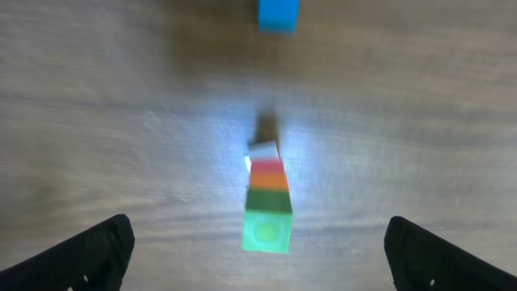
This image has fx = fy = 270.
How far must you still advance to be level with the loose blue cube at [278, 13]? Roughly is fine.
Close to 118mm.
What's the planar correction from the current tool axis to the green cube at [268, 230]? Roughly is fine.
Translate 5mm to the right and 32mm down.
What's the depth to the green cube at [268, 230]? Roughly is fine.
Depth: 142mm.
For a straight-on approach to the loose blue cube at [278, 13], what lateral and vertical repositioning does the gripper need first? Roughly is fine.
Move 11mm to the right and 70mm up to align with the loose blue cube at [278, 13].
